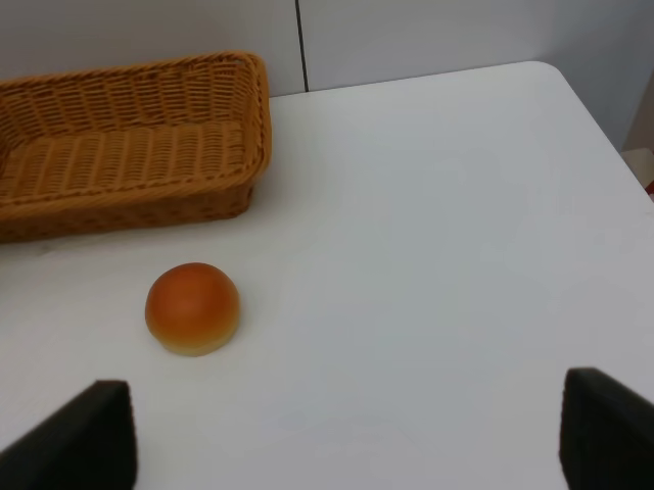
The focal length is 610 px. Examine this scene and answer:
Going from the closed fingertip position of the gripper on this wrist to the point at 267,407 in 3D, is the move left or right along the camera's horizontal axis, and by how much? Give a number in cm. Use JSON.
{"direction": "left", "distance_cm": 4.4}

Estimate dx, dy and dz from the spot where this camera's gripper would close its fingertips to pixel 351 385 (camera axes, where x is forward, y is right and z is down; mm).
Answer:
(301, 13, 62)

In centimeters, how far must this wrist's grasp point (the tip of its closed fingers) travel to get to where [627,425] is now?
4.8

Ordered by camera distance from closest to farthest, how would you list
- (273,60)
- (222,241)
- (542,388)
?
(542,388) → (222,241) → (273,60)

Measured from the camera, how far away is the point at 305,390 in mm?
421

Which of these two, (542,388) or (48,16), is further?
(48,16)

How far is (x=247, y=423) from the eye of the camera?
40.9 cm

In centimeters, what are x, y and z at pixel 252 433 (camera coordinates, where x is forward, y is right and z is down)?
(40.3, -4.7, 12.0)

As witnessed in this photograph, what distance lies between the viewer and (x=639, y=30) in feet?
2.137

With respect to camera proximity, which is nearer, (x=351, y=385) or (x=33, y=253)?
(x=351, y=385)

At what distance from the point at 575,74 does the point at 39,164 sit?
0.570 metres

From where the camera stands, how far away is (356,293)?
474 mm

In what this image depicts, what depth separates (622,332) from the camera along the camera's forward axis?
431 mm

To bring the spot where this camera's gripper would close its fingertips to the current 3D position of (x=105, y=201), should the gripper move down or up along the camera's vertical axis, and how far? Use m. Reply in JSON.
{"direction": "up", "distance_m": 0.068}

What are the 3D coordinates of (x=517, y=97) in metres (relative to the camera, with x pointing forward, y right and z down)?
(0.628, 0.194, -0.154)

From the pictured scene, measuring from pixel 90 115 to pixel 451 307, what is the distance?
15.89 inches

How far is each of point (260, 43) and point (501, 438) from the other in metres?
0.429

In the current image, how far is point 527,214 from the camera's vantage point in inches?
20.26

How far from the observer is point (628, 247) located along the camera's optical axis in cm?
48.2

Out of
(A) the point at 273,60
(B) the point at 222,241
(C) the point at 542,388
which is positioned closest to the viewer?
(C) the point at 542,388

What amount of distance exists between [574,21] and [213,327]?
48.5cm

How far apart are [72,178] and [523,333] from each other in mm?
425

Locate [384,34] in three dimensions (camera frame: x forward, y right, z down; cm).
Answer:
(62.0, 5.9, -21.6)

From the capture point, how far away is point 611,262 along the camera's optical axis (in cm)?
47.3

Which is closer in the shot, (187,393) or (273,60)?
(187,393)

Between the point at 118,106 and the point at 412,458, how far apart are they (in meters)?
0.438

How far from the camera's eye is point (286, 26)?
1.968 ft
